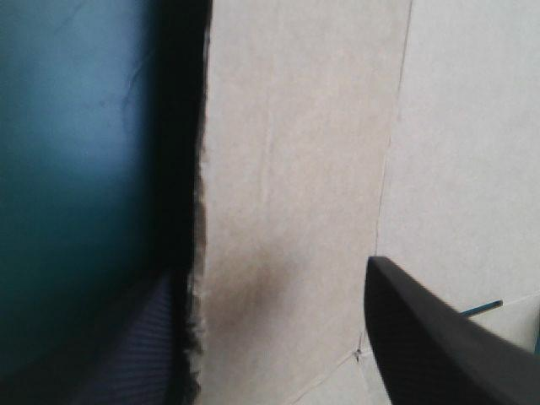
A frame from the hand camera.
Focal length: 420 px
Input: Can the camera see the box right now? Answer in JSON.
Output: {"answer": true}
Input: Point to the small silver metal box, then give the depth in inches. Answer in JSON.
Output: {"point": null, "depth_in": null}
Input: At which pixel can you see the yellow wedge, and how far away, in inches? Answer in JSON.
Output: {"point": null, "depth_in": null}
